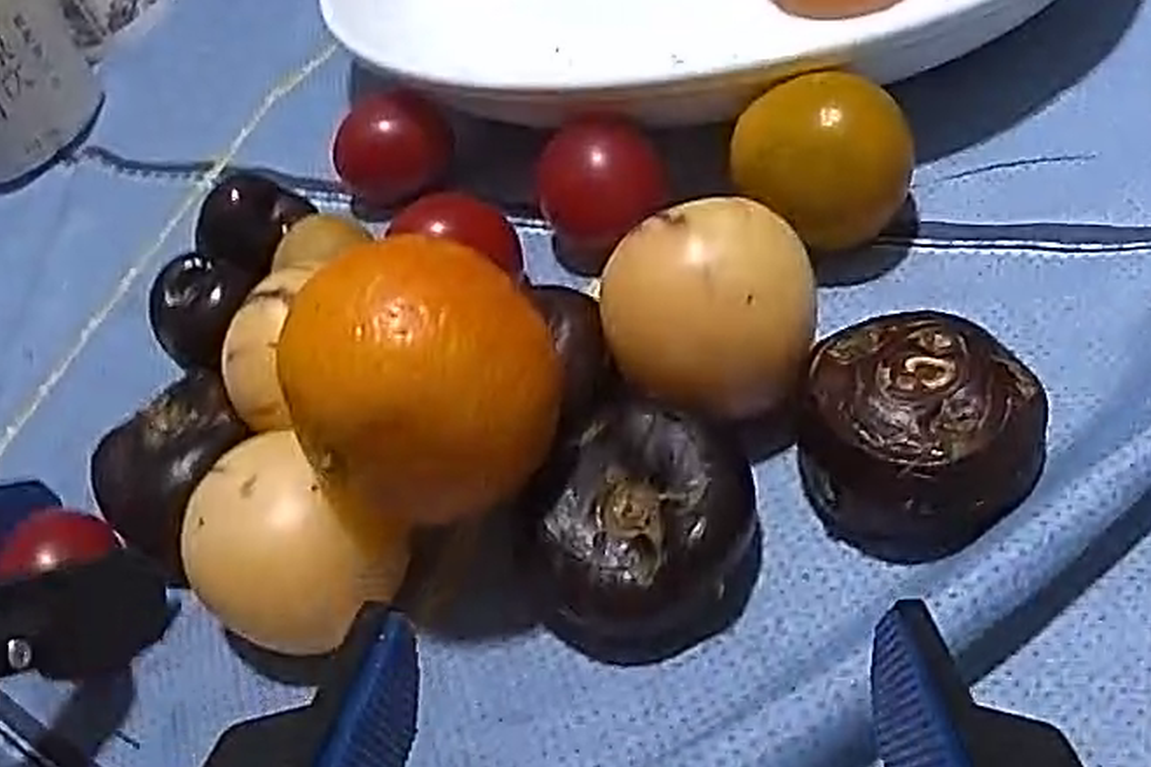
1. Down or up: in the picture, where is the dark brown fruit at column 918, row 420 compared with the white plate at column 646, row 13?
Down
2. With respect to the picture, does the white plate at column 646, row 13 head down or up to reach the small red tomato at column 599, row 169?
Down
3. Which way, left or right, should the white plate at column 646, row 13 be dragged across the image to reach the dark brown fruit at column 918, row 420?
Right
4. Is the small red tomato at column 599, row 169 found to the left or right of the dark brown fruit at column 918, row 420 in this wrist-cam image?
Left
